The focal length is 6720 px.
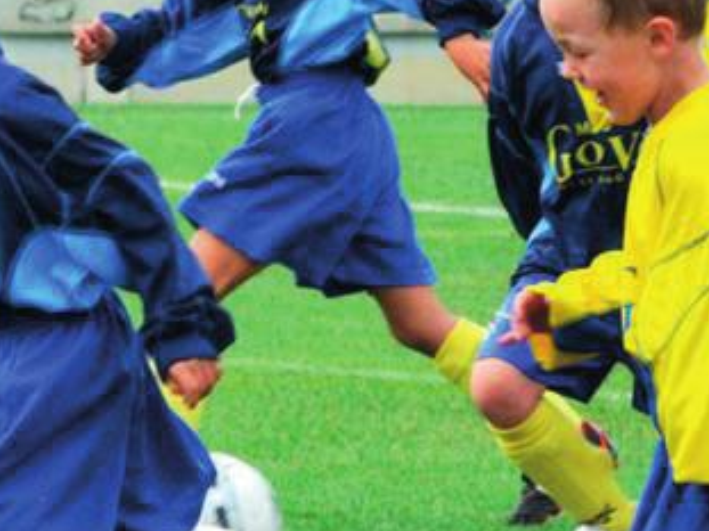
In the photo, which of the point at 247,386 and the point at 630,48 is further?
the point at 247,386

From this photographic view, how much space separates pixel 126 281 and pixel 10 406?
0.27 metres

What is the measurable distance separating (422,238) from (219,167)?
13.0 metres

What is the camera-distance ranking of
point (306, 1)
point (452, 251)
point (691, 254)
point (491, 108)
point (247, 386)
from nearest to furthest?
point (691, 254), point (491, 108), point (306, 1), point (247, 386), point (452, 251)

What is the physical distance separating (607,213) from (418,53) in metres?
32.0

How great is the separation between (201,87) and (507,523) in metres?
29.4

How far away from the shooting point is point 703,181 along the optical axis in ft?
32.0

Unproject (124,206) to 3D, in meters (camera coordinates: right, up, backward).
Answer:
(-0.35, 0.09, -10.21)

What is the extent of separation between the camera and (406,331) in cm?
1665

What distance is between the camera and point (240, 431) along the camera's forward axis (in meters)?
19.4

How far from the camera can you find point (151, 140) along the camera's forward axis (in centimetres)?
3874

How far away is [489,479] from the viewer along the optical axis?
694 inches

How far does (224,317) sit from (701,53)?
0.82 m

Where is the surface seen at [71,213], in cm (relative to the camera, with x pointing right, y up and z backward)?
(-43, 8, -1031)

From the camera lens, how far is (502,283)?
26618mm

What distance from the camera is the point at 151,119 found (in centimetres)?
4177

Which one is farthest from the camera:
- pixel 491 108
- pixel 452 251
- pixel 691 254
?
pixel 452 251

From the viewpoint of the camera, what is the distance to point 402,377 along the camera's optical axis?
2173 cm

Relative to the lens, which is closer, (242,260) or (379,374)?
(242,260)

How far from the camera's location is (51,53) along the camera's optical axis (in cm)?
4422

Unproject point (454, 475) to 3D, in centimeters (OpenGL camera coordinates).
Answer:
(27, -55, -1779)

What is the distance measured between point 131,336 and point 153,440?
18cm
